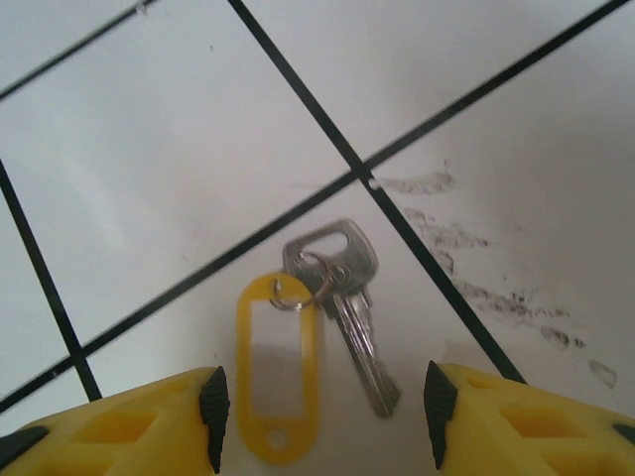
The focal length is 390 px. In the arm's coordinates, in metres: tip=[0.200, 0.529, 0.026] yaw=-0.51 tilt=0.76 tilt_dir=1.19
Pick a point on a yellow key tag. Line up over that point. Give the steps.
Yellow key tag: at (294, 431)
Spot straight below the gripper: (330, 383)
Gap right in the picture ≈ -0.009 m
Gap up in the picture ≈ -0.012 m
Picture right, in the arm's axes = (cos(yaw), sin(yaw)) = (cos(-0.51), sin(-0.51)) = (0.873, -0.488)
Picture up, in the arm's axes = (-sin(yaw), cos(yaw)) = (0.488, 0.873)
Move = gap right × picture right + gap up × picture up = -0.009 × (0.873, -0.488) + (-0.012) × (0.488, 0.873) = (-0.014, -0.006) m
New position = tip + move = (0.200, 0.529) + (-0.014, -0.006) = (0.186, 0.523) m
Distance to move = √((-0.014)² + (-0.006)²) = 0.015 m
Lined up before the move (within 0.02 m)? 0.015 < 0.02, so yes
